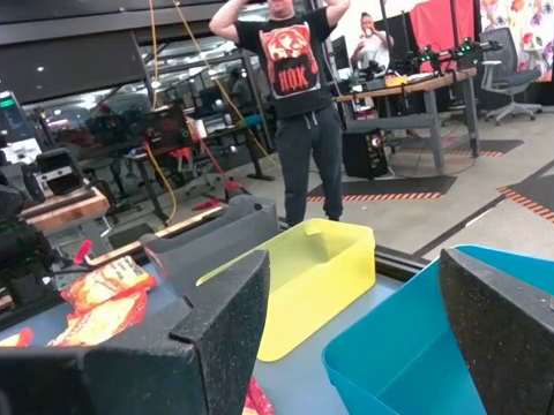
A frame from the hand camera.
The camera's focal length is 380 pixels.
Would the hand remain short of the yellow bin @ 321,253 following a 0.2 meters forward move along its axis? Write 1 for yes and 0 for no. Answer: 1
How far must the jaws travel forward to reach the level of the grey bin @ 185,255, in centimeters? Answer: about 35.2 centimeters
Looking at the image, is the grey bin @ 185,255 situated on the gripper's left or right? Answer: left
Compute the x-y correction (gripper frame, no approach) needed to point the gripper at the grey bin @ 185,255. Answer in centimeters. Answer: 20.5 centimeters left, 18.3 centimeters down
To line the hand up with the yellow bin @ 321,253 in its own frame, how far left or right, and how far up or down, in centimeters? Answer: 2.3 centimeters left, 18.7 centimeters down
